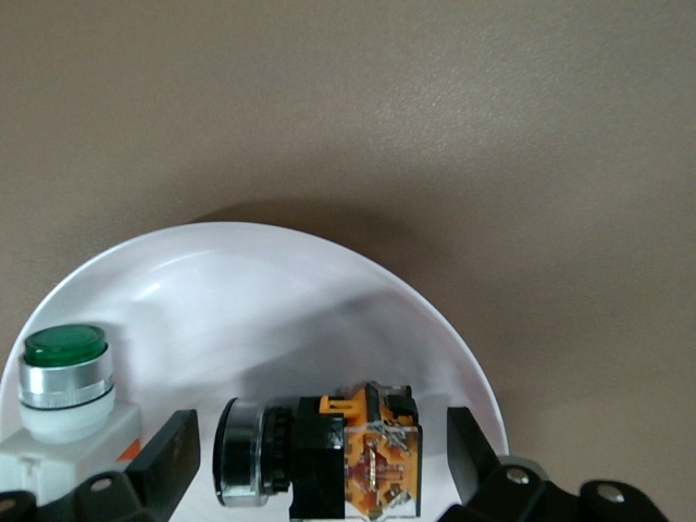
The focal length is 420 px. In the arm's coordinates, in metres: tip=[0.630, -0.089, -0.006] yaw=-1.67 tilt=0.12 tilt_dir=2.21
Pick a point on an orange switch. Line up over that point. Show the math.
Orange switch: at (326, 457)
Where the gripper would land: (322, 415)
Error right in the image ≈ 0.005 m
Error up in the image ≈ 0.002 m
Image right, in the arm's axes = (cos(yaw), sin(yaw)) = (cos(-1.67), sin(-1.67)) = (-0.099, -0.995)
Image up, in the arm's axes = (-sin(yaw), cos(yaw)) = (0.995, -0.099)
Move = error right × image right + error up × image up = 0.005 × (-0.099, -0.995) + 0.002 × (0.995, -0.099) = (0.001, -0.005) m
Target = tip + move = (0.630, -0.089) + (0.001, -0.005) = (0.631, -0.094) m
Distance to move = √(0.001² + (-0.005)²) = 0.005 m
Already lined up (within 0.02 m)? 0.005 < 0.02, so yes
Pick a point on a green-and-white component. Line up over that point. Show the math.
Green-and-white component: at (65, 375)
Where the gripper would land: (322, 415)
Error right in the image ≈ -0.079 m
Error up in the image ≈ 0.029 m
Image right, in the arm's axes = (cos(yaw), sin(yaw)) = (cos(-1.67), sin(-1.67)) = (-0.099, -0.995)
Image up, in the arm's axes = (-sin(yaw), cos(yaw)) = (0.995, -0.099)
Move = error right × image right + error up × image up = -0.079 × (-0.099, -0.995) + 0.029 × (0.995, -0.099) = (0.037, 0.076) m
Target = tip + move = (0.630, -0.089) + (0.037, 0.076) = (0.667, -0.013) m
Distance to move = √(0.037² + 0.076²) = 0.085 m
Already lined up (within 0.02 m)? 0.085 ≥ 0.02, so no
